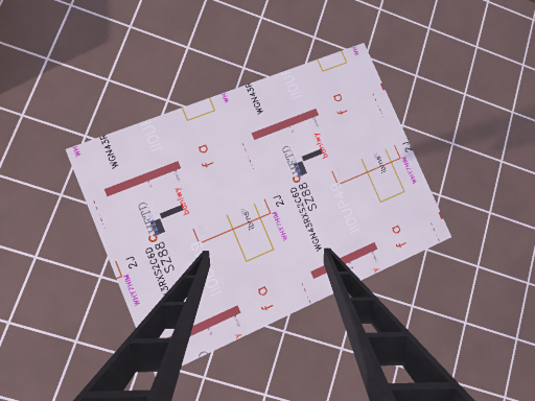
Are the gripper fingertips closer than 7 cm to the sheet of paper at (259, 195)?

nope

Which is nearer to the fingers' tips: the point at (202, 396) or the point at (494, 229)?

the point at (202, 396)

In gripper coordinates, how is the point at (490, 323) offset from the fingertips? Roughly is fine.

21 cm to the right, then 12 cm down, then 7 cm forward

